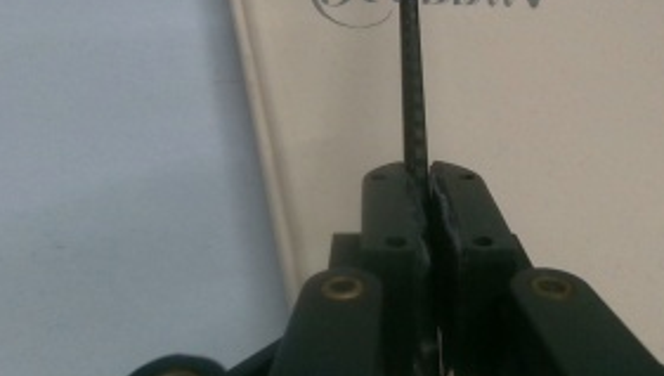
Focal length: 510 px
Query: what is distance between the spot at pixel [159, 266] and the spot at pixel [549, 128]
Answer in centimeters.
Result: It comes to 13.5 centimeters.
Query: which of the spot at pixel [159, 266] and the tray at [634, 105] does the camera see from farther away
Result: I think the tray at [634, 105].
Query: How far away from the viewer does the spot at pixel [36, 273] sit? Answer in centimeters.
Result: That's 12.2 centimeters.
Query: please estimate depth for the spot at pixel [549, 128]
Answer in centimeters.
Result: 17.7 centimeters, roughly.
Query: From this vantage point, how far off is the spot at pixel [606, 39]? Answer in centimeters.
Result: The camera is 20.5 centimeters from the spot at pixel [606, 39].
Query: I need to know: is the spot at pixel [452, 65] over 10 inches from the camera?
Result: no
